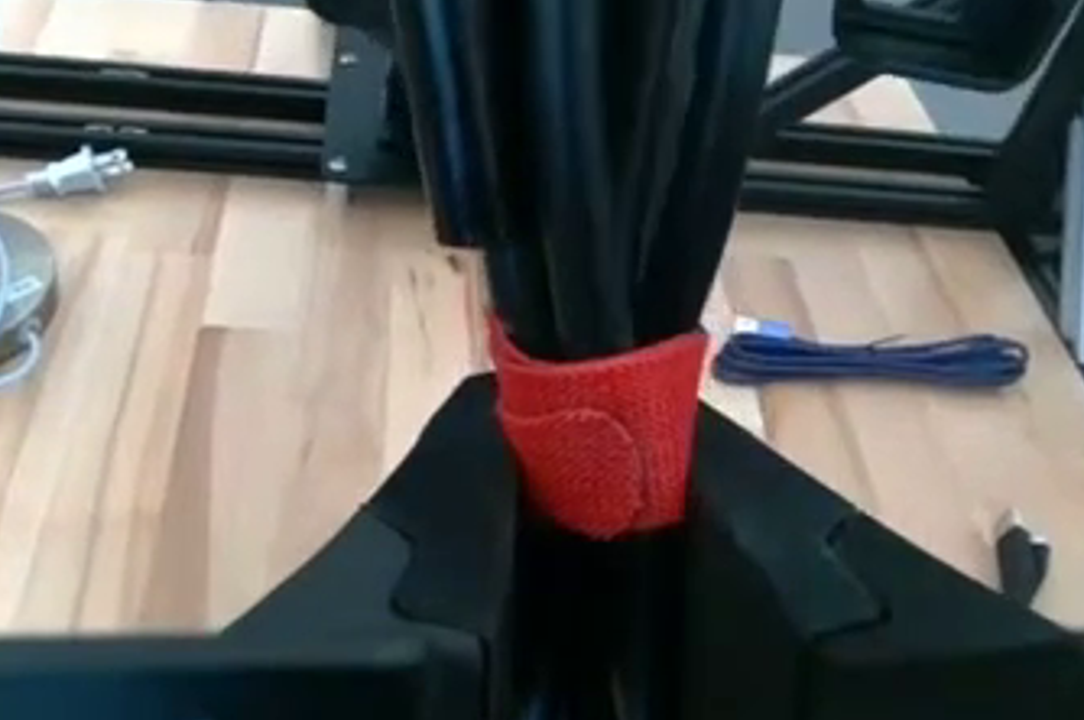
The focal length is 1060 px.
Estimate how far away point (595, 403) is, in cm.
8.1
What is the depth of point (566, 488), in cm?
8.4
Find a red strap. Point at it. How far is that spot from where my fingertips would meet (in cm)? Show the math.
Where the fingertips would meet: pixel (583, 436), depth ≈ 11.0 cm
Red strap: pixel (598, 429), depth ≈ 8.1 cm
Forward = object depth − fingertip depth = 8.1 − 11.0 = -2.9 cm
Right of the fingertips ≈ -0.1 cm
Down from the fingertips ≈ -0.5 cm
Straight-line distance = √(forward² + right² + down²) = √((-2.9)² + (-0.1)² + (-0.5)²) = 2.9 cm
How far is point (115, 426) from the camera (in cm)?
46.2
